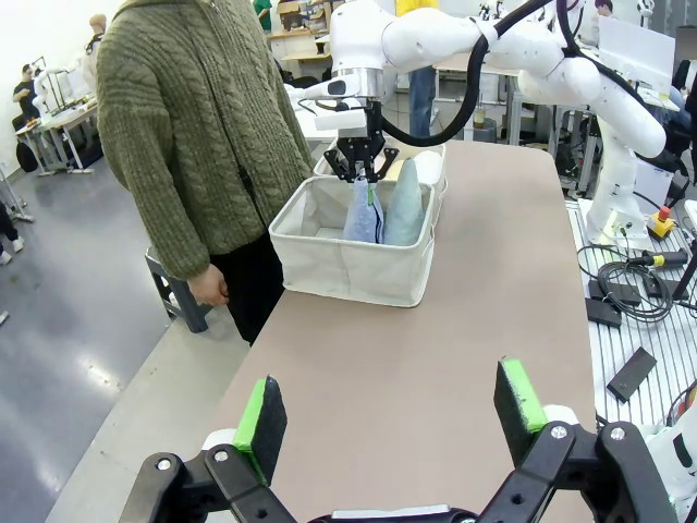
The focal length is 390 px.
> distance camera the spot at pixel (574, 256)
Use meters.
0.840 meters.
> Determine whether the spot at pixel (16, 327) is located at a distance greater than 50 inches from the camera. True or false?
True.
